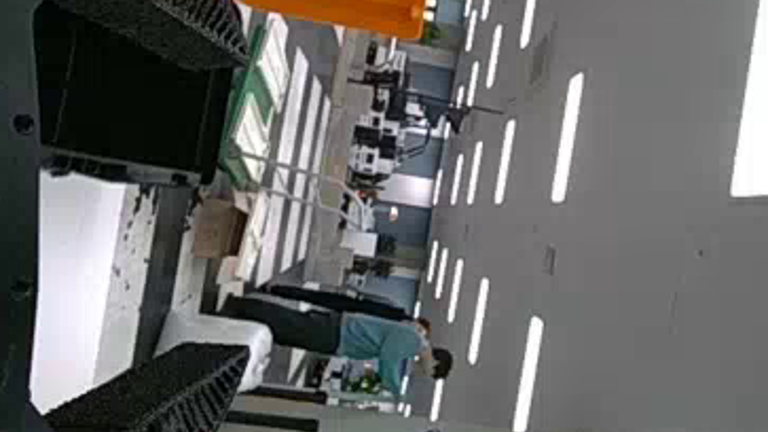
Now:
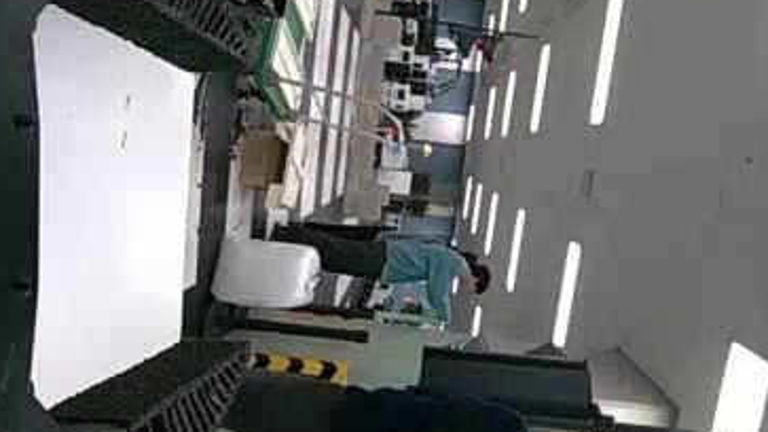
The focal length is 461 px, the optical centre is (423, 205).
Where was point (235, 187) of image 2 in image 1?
[187, 258]
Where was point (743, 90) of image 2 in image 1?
[693, 184]
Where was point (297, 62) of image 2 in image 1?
[262, 133]
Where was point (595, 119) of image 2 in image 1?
[556, 197]
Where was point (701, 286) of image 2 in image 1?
[659, 377]
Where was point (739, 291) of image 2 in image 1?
[696, 385]
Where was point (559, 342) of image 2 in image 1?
[521, 426]
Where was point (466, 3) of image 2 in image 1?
[437, 73]
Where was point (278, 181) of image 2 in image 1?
[233, 253]
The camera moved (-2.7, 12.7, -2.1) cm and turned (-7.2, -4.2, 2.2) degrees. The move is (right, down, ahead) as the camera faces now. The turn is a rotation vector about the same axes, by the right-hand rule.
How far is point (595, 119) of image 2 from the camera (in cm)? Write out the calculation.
Same point in image 1: (556, 197)
Lens distortion: small
Corrected for the turn = (556, 197) rotated by (7.2, 4.2, -2.2) degrees = (594, 132)
Disparity in y = 132 − 119 = 13 px
Pixels from centre = 132 − 205 = -73 px
Depth = (focal length × move down − pixels from centre × move ahead) / disparity = (461 × 12.7 − (-73) × (-2.1)) / 13 = (5854.7 − 153.3) / 13 = 5701.4 / 13 = 438.6 cm
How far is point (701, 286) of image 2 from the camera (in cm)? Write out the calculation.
Same point in image 1: (659, 377)
Lens distortion: small
Corrected for the turn = (659, 377) rotated by (7.2, 4.2, -2.2) degrees = (699, 310)
Disparity in y = 310 − 286 = 24 px
Pixels from centre = 310 − 205 = 105 px
Depth = (focal length × move down − pixels from centre × move ahead) / disparity = (461 × 12.7 − 105 × (-2.1)) / 24 = (5854.7 − (-220.5)) / 24 = 6075.2 / 24 = 253.1 cm
